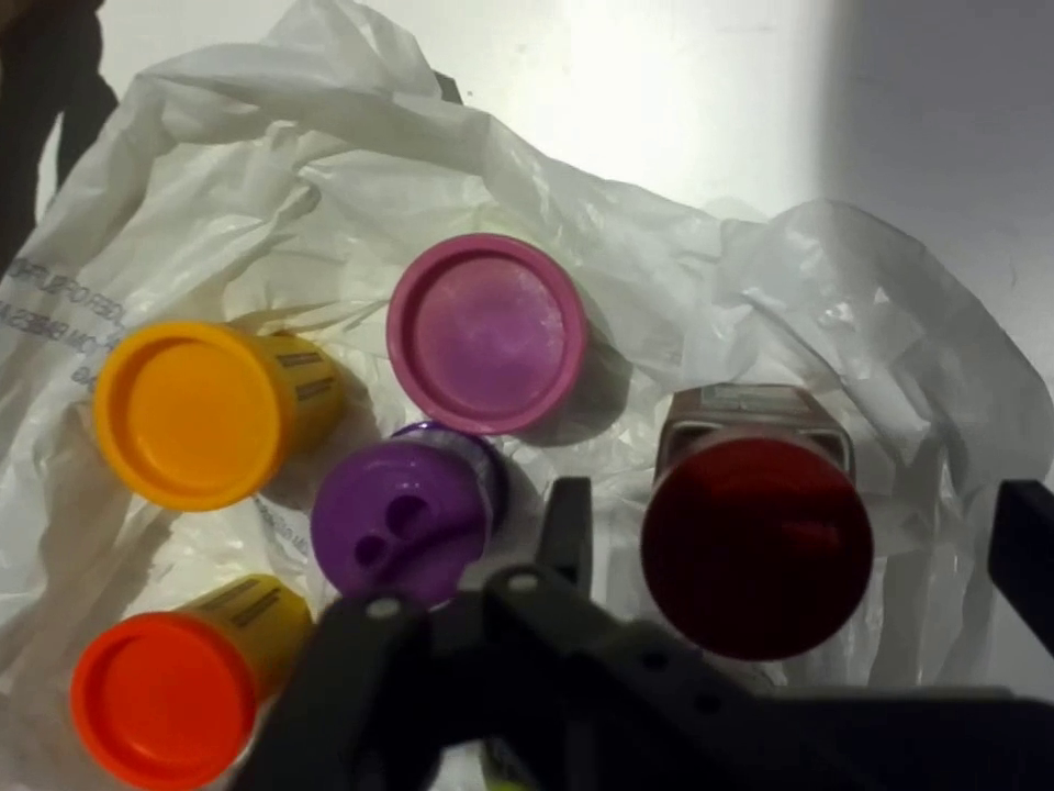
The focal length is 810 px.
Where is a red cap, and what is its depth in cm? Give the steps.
Position in the image: (755, 528)
Endpoints: (641, 548), (873, 548)
Size in the image = 873 - 641 = 232 px
Actual size: about 4.3 cm
Depth = focal length * actual size / size in the image = 810 * 4.3 / 232 = 15.0 cm
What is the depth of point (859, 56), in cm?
23.7
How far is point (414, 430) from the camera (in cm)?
25.4
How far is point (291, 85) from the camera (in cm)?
19.9
